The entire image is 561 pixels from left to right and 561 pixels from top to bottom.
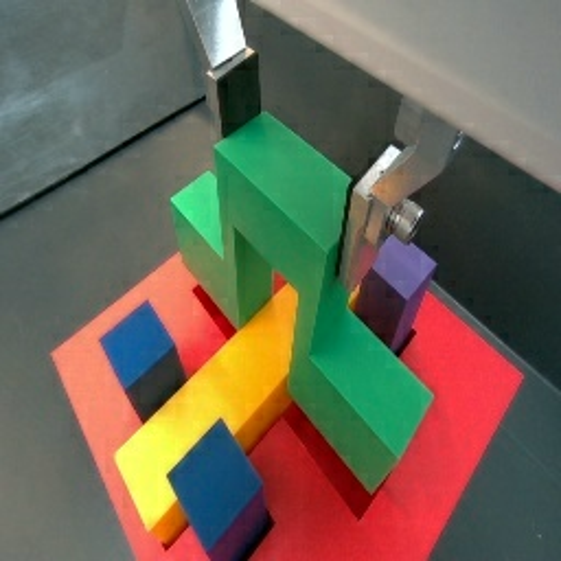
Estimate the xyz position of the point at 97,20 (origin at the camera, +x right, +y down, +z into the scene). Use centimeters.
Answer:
(-22.4, -24.6, 42.8)

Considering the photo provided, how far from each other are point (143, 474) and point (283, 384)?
83 mm

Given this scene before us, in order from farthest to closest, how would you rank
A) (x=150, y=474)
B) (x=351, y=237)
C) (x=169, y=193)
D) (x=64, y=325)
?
1. (x=169, y=193)
2. (x=64, y=325)
3. (x=150, y=474)
4. (x=351, y=237)

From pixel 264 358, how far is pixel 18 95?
15.46 inches

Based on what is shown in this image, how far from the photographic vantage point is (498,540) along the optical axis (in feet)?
0.747

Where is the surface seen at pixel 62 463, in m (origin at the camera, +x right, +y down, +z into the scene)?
(-0.159, 0.104, 0.255)

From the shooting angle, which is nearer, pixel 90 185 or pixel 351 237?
pixel 351 237

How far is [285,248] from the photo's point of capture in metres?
0.140

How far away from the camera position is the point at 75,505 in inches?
9.50

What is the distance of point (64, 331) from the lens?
1.016 feet

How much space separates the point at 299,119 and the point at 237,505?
13.70 inches

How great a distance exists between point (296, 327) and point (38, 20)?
0.448m

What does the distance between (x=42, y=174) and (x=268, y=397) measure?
0.364m

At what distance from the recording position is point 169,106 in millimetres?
466

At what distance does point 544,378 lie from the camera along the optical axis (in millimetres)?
281

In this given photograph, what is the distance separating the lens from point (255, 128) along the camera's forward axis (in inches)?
6.13

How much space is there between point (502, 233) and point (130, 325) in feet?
0.917

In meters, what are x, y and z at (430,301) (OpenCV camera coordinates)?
(0.116, 0.012, 0.253)

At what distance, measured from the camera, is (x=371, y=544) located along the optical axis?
180mm

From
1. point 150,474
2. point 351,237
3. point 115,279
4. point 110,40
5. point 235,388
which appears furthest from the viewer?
point 110,40

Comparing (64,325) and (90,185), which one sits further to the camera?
(90,185)

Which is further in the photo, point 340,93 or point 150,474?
point 340,93

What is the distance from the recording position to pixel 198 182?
0.222 meters
